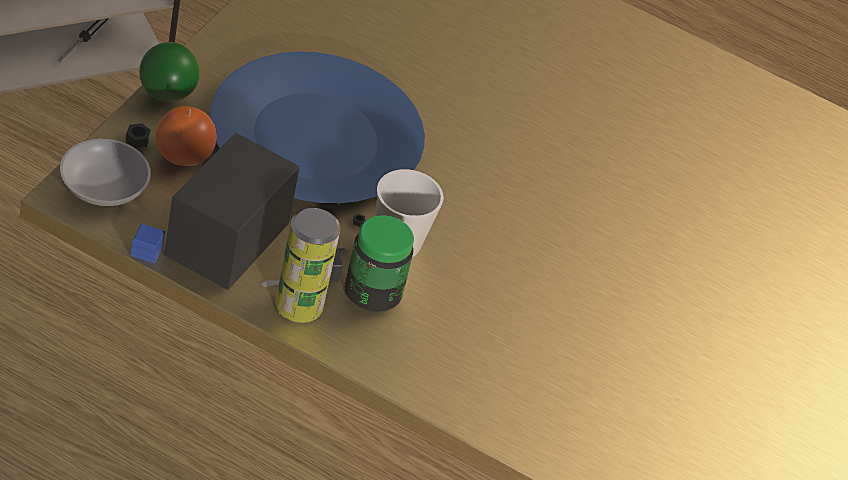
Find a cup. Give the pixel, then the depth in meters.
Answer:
(410, 201), 2.660 meters

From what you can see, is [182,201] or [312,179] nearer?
[182,201]

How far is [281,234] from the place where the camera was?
2644mm

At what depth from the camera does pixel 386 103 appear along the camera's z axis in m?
2.805

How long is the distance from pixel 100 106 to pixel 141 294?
0.429 metres

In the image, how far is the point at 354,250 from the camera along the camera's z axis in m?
2.547

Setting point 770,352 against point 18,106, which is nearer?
point 770,352

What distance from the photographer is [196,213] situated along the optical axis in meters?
2.520

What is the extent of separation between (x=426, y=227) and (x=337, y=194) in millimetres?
128

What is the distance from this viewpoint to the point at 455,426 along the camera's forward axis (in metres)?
2.495

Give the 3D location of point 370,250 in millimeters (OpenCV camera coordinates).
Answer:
(-58, 11, 2522)

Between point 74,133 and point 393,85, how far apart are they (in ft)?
4.015

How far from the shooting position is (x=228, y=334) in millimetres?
3666

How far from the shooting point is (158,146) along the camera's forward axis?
266.9cm

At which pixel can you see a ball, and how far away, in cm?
(169, 72), 270.9 cm

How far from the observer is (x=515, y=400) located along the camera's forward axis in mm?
2535

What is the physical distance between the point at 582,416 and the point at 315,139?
1.584 ft

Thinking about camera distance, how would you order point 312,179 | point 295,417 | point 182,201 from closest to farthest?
point 182,201 → point 312,179 → point 295,417

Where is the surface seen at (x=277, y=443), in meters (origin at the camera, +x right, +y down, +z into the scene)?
(-0.221, 0.307, 3.534)
